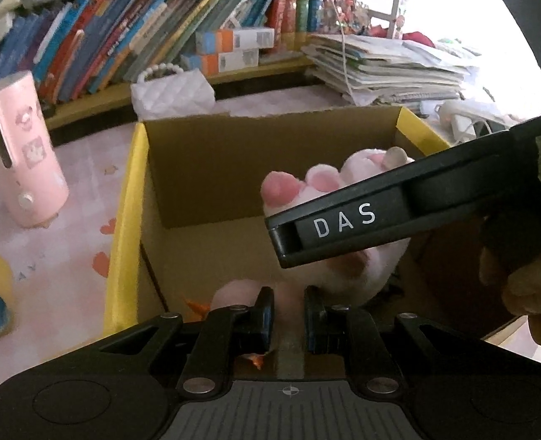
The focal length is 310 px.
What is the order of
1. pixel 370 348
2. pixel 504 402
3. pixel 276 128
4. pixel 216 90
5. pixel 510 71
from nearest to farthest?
pixel 504 402
pixel 370 348
pixel 276 128
pixel 216 90
pixel 510 71

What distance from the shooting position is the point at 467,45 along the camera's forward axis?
115.8 cm

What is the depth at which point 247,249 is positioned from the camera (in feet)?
0.947

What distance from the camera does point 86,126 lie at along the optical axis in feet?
1.533

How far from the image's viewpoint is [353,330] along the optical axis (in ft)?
0.274

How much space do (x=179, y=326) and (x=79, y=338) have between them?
188mm

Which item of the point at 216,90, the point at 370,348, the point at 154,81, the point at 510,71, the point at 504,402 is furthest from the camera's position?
the point at 510,71

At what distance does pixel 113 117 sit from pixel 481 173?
55.6 centimetres

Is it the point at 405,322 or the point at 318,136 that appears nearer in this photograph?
the point at 405,322

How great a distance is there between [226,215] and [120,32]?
1.370 ft

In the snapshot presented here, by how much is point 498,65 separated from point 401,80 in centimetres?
132.6

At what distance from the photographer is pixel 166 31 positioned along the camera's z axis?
48.2 cm

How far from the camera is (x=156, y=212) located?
25.7 centimetres

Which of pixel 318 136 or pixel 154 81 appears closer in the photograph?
pixel 318 136

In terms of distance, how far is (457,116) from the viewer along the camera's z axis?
44.6cm

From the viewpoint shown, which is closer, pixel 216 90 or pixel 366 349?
pixel 366 349

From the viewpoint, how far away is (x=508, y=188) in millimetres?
74

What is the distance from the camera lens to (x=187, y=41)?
1.675ft

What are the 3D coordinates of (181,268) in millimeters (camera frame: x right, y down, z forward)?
(-79, 43, 270)

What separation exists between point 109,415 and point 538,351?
341 mm

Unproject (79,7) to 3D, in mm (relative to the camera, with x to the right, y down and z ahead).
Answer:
(-332, -356, 365)

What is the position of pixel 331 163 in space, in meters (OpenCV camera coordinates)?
(0.057, -0.053, 0.288)

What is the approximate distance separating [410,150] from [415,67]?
30.8 centimetres
